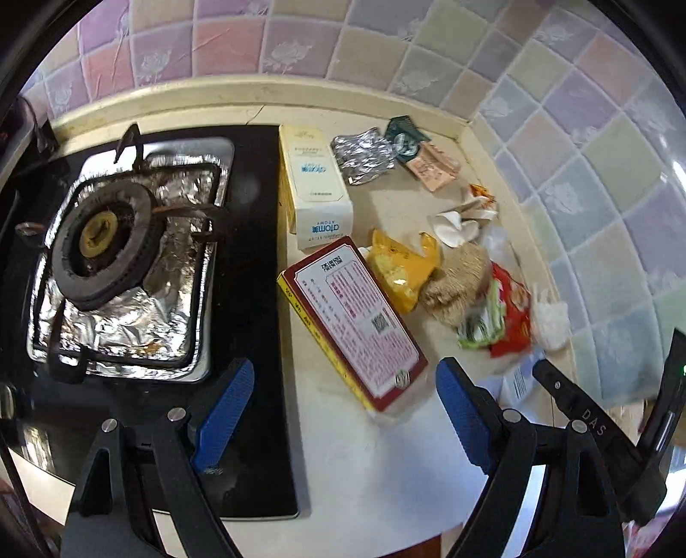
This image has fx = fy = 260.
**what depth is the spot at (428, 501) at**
Around 17.9 centimeters

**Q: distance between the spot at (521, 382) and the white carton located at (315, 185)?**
Around 29.3 centimeters

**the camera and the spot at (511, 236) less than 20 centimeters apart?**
No

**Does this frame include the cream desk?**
Yes

